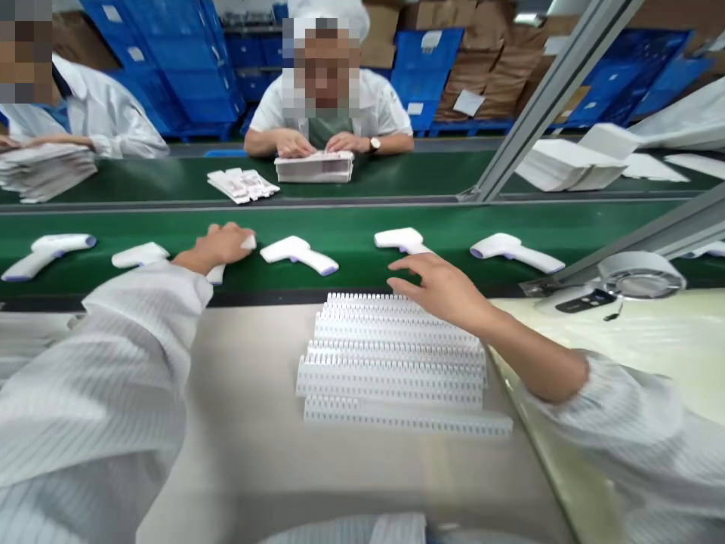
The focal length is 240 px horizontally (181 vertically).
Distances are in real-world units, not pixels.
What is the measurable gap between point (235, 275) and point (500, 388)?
0.48 m

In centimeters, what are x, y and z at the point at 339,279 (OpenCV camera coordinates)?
(-4.4, 1.7, 43.3)

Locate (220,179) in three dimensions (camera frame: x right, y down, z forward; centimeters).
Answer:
(-38.6, -33.0, 59.8)

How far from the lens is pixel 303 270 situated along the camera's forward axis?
44.4 cm

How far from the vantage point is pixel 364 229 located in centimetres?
60.1

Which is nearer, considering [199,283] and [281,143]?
[199,283]

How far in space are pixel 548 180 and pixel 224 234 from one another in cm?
79.8

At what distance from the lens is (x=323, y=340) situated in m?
0.33

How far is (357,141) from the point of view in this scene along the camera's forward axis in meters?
0.66

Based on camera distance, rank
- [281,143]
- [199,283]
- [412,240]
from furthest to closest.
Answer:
[281,143] → [412,240] → [199,283]

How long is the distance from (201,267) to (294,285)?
15.6 centimetres

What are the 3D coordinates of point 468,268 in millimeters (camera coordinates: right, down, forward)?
(225, -9, 528)

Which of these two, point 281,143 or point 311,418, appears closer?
point 311,418

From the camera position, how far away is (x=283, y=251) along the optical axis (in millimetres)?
437

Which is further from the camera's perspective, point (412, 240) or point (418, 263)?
point (412, 240)

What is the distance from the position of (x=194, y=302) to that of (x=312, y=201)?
45.1 cm

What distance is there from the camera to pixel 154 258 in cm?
41.1

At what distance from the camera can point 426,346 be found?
338 mm

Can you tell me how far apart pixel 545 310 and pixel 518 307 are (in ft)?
0.12

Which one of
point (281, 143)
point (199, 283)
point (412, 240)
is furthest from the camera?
point (281, 143)

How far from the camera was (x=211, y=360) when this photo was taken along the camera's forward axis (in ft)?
1.02

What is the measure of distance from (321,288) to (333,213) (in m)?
0.30

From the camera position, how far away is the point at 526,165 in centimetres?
67.3
